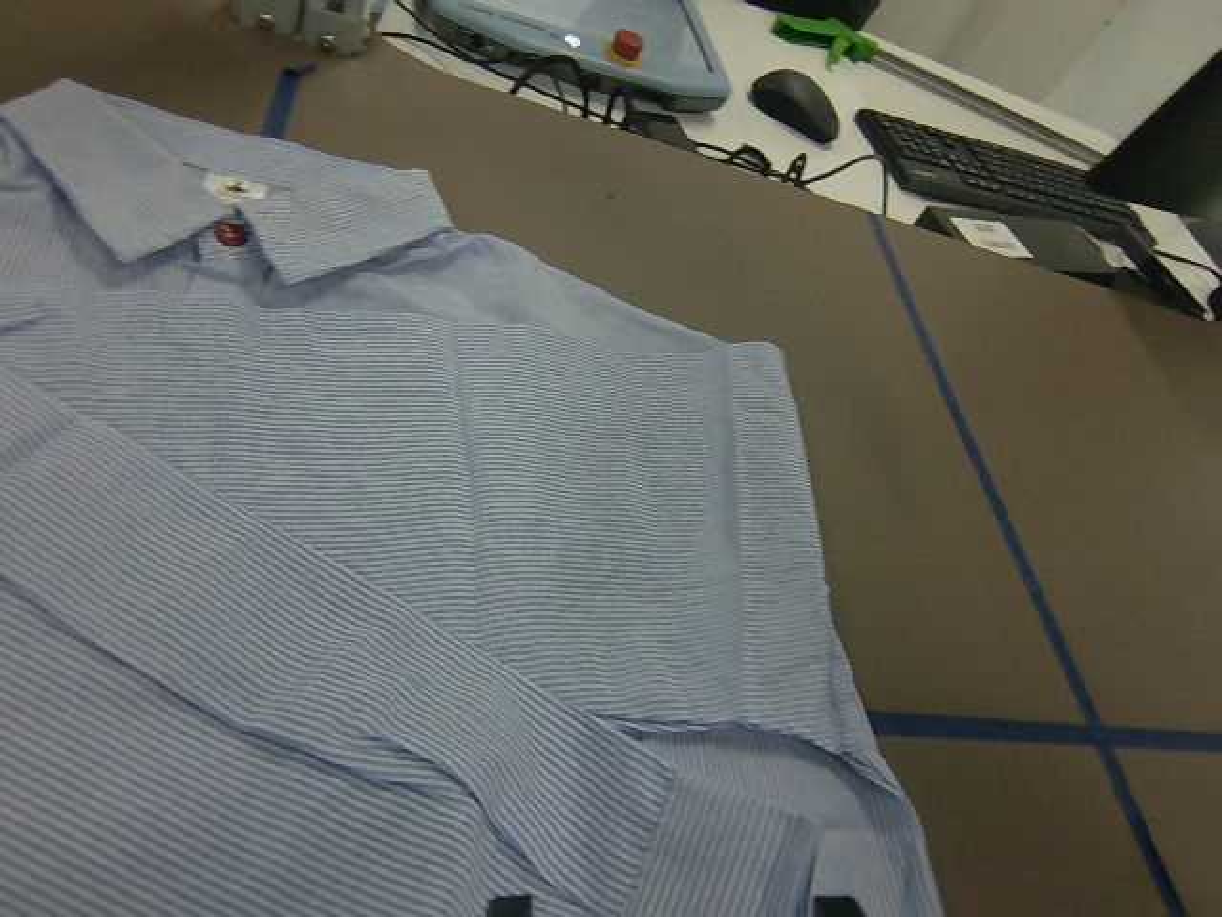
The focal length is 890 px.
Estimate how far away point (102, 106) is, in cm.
39.2
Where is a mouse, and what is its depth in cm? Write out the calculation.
Location: (787, 96)
Edge pixels: (756, 78), (838, 123)
Span in the image = √((838 − 756)² + (123 − 78)²) = 94 px
True span ≈ 10.0 cm
Distance = focal length × true span ÷ span in the image = 890 × 10.0 ÷ 94 = 94.7 cm
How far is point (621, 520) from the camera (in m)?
0.360
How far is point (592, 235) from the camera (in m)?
0.487
